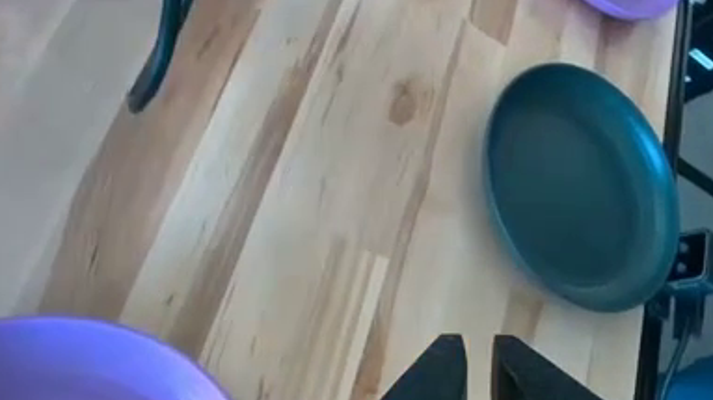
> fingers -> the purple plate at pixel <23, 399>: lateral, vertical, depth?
left 0.196 meters / down 0.098 meters / forward 0.137 meters
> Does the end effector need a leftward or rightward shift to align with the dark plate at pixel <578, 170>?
right
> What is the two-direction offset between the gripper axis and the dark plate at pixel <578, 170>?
right 0.108 meters / down 0.044 meters
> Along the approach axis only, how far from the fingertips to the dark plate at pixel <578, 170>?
0.388 meters
